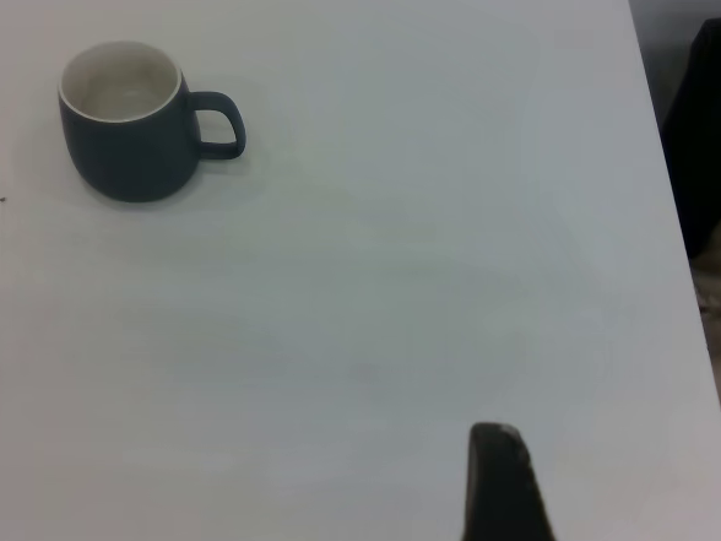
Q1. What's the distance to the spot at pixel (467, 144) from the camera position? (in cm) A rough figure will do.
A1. 60 centimeters.

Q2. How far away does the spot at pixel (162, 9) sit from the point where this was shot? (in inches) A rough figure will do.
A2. 25 inches.

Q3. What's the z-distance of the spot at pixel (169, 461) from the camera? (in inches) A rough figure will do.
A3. 18 inches.

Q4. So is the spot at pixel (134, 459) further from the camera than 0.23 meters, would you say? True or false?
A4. True.

